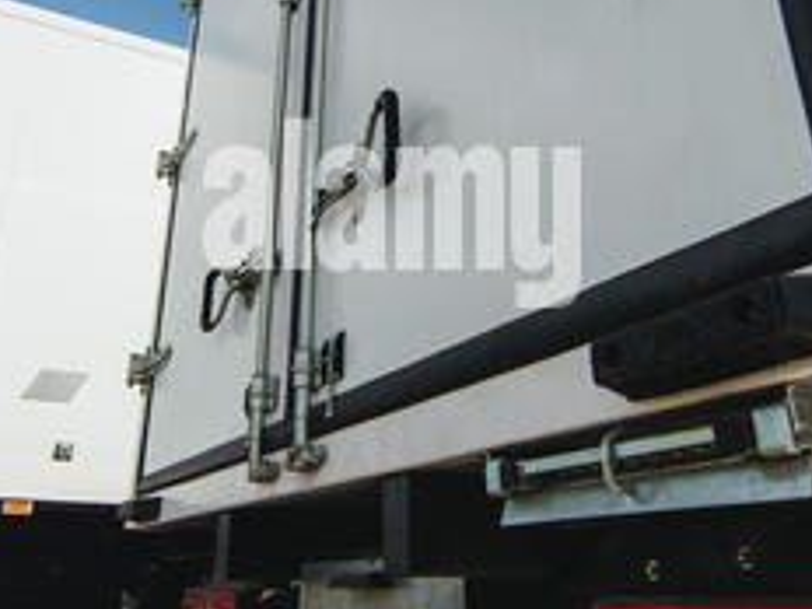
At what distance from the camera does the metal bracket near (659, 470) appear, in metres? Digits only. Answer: 1.075
